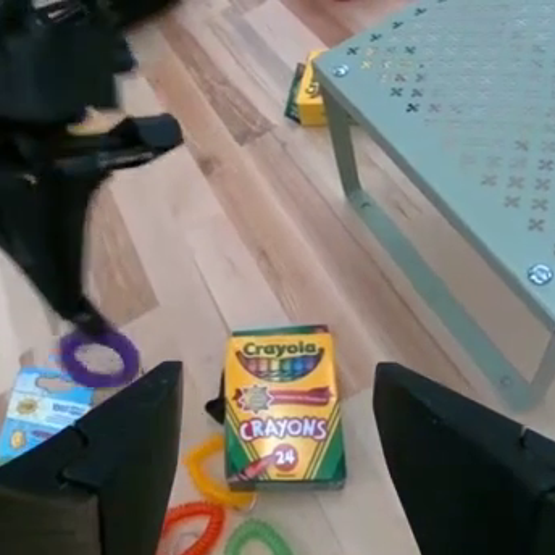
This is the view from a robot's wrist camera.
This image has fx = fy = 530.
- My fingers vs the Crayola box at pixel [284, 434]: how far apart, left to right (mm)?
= 23 to the right
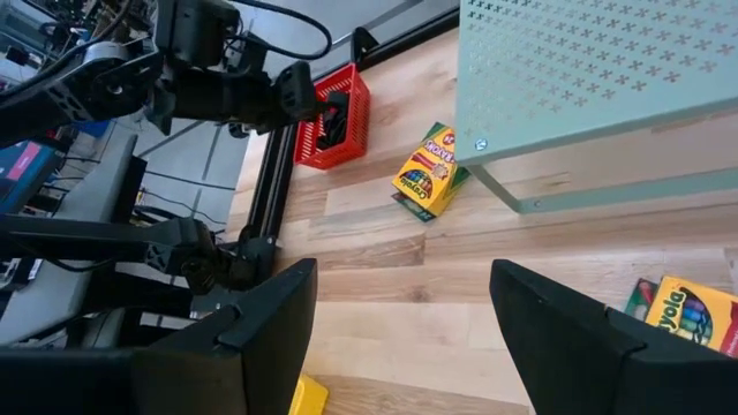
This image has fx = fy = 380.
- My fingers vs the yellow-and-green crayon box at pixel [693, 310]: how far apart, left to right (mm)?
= 212 to the right
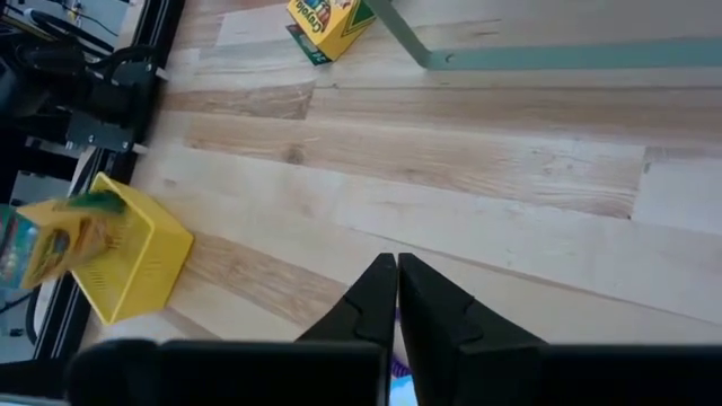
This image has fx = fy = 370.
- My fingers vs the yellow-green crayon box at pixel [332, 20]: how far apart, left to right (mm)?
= 37 to the left
